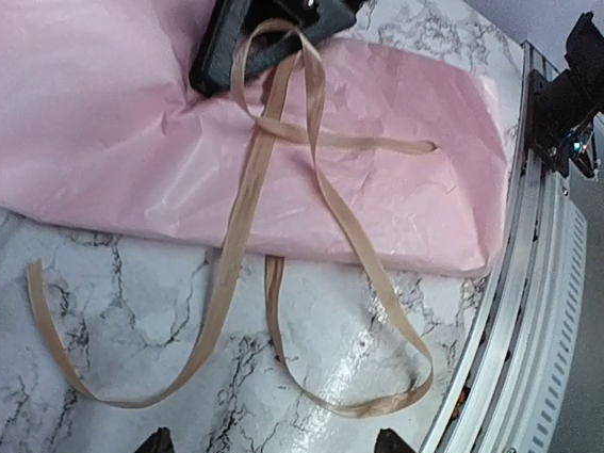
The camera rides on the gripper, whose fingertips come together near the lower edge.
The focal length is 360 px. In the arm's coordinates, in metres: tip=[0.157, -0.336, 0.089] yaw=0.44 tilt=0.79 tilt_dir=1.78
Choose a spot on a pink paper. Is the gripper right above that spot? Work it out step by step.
Pink paper: at (81, 118)
Where the gripper would land: (239, 422)
Gap right in the picture ≈ -0.088 m
Gap up in the picture ≈ 0.140 m
Picture right, in the arm's axes = (cos(yaw), sin(yaw)) = (cos(0.44), sin(0.44)) = (0.905, 0.426)
Picture up, in the arm's axes = (-sin(yaw), cos(yaw)) = (-0.426, 0.905)
Move = gap right · picture right + gap up · picture up = -0.088 · (0.905, 0.426) + 0.140 · (-0.426, 0.905) = (-0.139, 0.089) m
Goal = tip + move = (0.157, -0.336) + (-0.139, 0.089) = (0.018, -0.247) m
Distance to move = √((-0.139)² + 0.089²) = 0.165 m
Lined up (within 0.02 m)? 0.165 ≥ 0.02, so no
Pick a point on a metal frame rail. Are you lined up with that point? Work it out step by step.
Metal frame rail: at (529, 352)
Where the gripper would land: (239, 422)
Gap right in the picture ≈ 0.219 m
Gap up in the picture ≈ 0.024 m
Picture right, in the arm's axes = (cos(yaw), sin(yaw)) = (cos(0.44), sin(0.44)) = (0.905, 0.426)
Picture up, in the arm's axes = (-sin(yaw), cos(yaw)) = (-0.426, 0.905)
Move = gap right · picture right + gap up · picture up = 0.219 · (0.905, 0.426) + 0.024 · (-0.426, 0.905) = (0.188, 0.115) m
Goal = tip + move = (0.157, -0.336) + (0.188, 0.115) = (0.345, -0.221) m
Distance to move = √(0.188² + 0.115²) = 0.220 m
Lined up (within 0.02 m)? 0.220 ≥ 0.02, so no
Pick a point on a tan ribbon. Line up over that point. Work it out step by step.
Tan ribbon: at (242, 233)
Where the gripper would land: (239, 422)
Gap right in the picture ≈ -0.001 m
Gap up in the picture ≈ 0.090 m
Picture right, in the arm's axes = (cos(yaw), sin(yaw)) = (cos(0.44), sin(0.44)) = (0.905, 0.426)
Picture up, in the arm's axes = (-sin(yaw), cos(yaw)) = (-0.426, 0.905)
Move = gap right · picture right + gap up · picture up = -0.001 · (0.905, 0.426) + 0.090 · (-0.426, 0.905) = (-0.039, 0.081) m
Goal = tip + move = (0.157, -0.336) + (-0.039, 0.081) = (0.118, -0.255) m
Distance to move = √((-0.039)² + 0.081²) = 0.090 m
Already lined up (within 0.02 m)? 0.090 ≥ 0.02, so no
